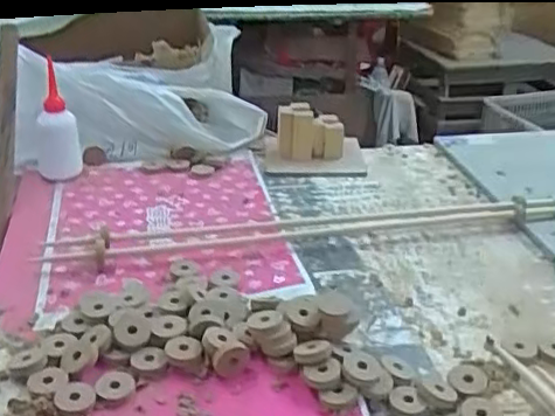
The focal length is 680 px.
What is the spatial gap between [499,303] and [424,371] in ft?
0.504

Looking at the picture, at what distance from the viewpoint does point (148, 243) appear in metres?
0.854

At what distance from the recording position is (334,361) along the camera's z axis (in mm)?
634

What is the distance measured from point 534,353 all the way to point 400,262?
0.696ft

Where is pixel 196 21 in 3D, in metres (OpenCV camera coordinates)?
(-0.167, -0.385, 1.408)

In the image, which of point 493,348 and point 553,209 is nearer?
point 493,348

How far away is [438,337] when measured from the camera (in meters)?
0.712

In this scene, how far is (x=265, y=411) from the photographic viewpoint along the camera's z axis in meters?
0.601

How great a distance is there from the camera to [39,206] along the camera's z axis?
93.2 centimetres

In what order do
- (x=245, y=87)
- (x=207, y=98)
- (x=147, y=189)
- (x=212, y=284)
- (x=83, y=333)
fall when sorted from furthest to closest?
(x=245, y=87) > (x=207, y=98) > (x=147, y=189) > (x=212, y=284) > (x=83, y=333)

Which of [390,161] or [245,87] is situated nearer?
[390,161]

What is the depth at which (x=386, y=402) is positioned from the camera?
0.615m

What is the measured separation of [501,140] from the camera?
112.7 centimetres

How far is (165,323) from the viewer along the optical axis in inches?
27.12

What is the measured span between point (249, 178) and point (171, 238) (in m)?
0.222

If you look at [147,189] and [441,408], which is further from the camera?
[147,189]

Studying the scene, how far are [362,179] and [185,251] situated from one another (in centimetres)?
33.5

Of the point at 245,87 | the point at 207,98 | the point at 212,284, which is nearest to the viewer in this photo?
the point at 212,284

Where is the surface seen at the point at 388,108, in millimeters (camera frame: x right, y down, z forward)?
(432, -388, 2647)

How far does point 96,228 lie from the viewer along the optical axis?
0.879 metres

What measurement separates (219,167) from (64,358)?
1.562ft

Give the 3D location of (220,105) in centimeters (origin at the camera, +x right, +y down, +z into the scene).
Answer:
(-9.9, -17.8, 118.2)

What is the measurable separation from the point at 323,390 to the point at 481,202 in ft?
1.466
